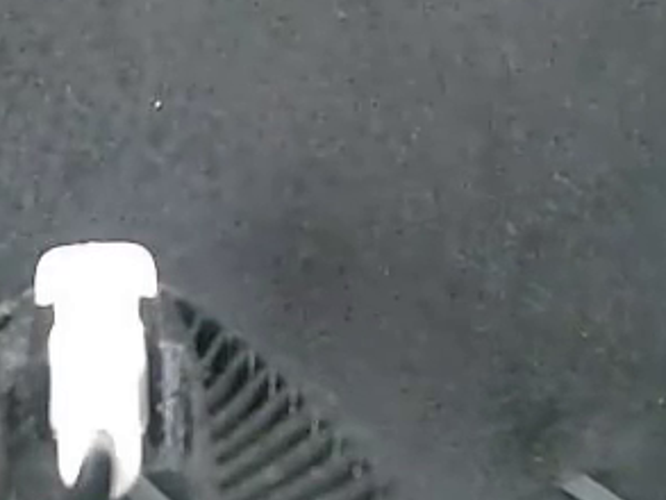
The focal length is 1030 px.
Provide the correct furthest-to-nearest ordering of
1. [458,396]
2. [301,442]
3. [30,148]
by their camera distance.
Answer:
[458,396] > [30,148] > [301,442]

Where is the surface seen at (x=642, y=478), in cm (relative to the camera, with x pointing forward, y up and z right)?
(20.8, -4.2, 5.7)

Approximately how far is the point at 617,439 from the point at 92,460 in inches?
4.88

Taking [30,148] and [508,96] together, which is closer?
[30,148]

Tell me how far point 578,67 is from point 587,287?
42mm

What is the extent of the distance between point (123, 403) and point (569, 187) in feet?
0.373

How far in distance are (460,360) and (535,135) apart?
0.044 m

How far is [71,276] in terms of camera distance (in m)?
0.127

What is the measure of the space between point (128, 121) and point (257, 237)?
0.031m

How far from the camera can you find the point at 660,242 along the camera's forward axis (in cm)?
20.9

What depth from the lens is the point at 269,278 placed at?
0.617ft

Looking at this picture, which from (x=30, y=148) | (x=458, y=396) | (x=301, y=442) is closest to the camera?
(x=301, y=442)

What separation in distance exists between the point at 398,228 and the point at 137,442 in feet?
0.289

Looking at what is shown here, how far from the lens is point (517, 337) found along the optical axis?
20.1 centimetres

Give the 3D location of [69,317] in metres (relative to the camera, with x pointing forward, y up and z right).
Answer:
(0.122, -0.008, -0.032)

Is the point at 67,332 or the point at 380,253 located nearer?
the point at 67,332

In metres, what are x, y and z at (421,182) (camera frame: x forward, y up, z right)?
(0.196, 0.012, 0.016)

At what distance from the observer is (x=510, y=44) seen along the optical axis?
0.657 feet

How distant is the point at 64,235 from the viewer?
17.8 cm

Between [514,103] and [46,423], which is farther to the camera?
[514,103]

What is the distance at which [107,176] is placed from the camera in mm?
180

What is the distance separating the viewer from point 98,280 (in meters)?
0.127

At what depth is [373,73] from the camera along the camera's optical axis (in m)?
0.193
